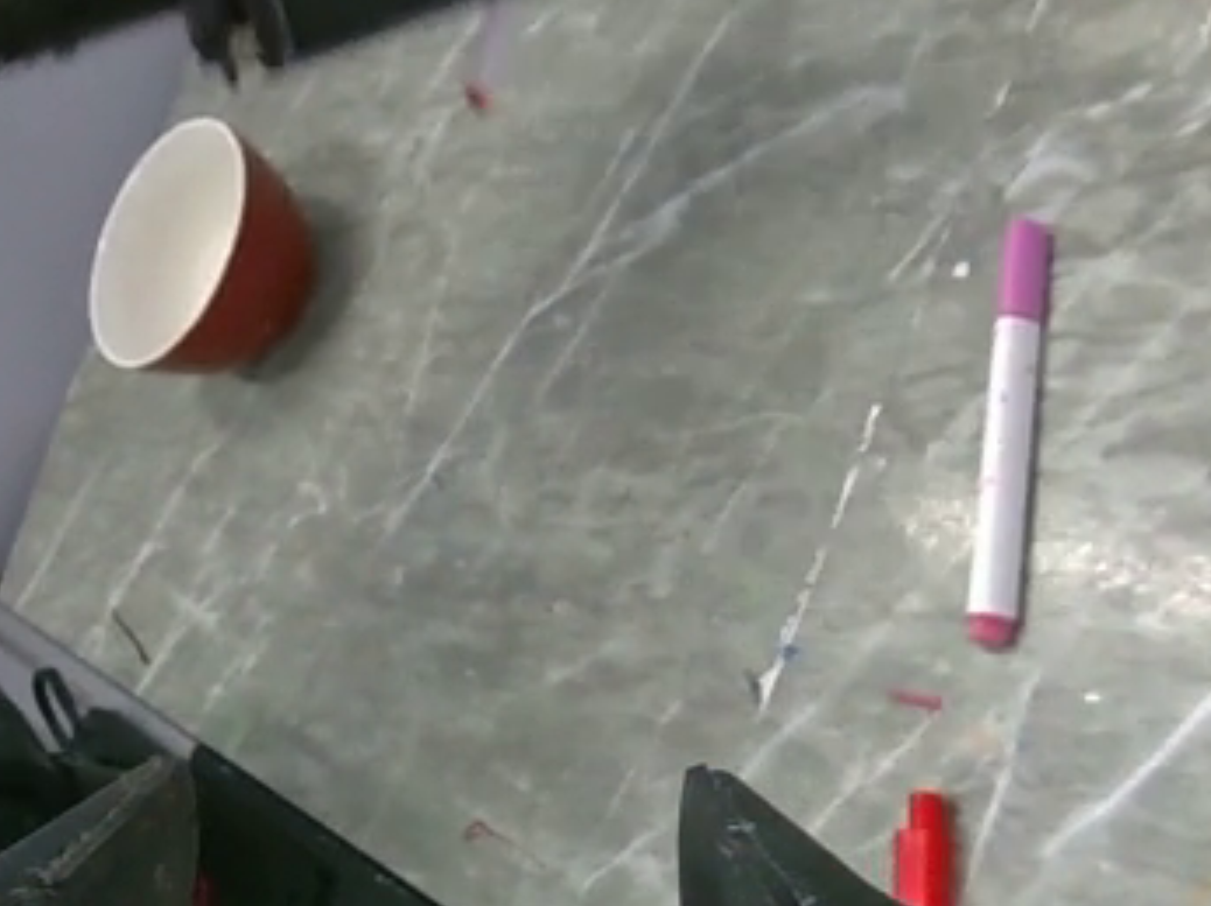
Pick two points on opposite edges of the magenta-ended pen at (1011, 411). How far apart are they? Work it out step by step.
True span ≈ 12.5 cm
Edge pixels: (991, 649), (1028, 216)
Span in the image = √((1028 - 991)² + (649 - 216)²) = 435 px
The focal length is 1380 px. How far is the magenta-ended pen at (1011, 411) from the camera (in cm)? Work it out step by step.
Depth = focal length × true span / span in the image = 1380 × 12.5 / 435 = 39.7 cm
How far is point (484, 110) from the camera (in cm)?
58.0
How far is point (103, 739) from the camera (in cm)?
65.6
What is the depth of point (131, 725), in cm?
65.6
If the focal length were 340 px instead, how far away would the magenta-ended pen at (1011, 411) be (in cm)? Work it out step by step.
Depth = focal length × true span / span in the image = 340 × 12.5 / 435 = 9.8 cm
